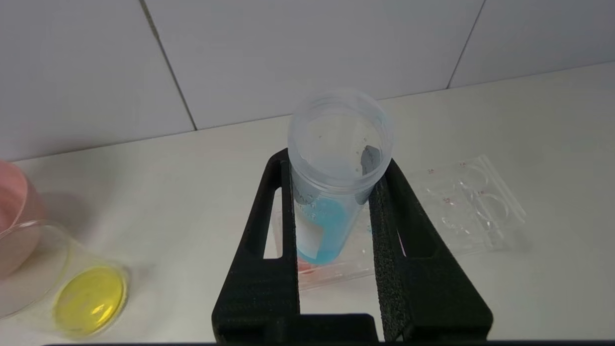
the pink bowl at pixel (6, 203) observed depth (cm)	37.9
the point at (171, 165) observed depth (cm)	44.2
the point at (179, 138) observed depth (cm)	46.9
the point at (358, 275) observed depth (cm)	35.5
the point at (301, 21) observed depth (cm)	37.0
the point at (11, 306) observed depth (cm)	34.4
